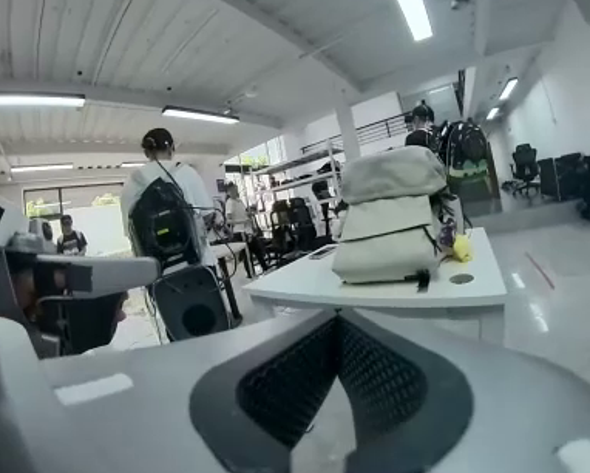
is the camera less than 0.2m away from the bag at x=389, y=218 no
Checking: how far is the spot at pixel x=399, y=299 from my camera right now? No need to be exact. 0.47m
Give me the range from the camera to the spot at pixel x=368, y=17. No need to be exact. 1.73m
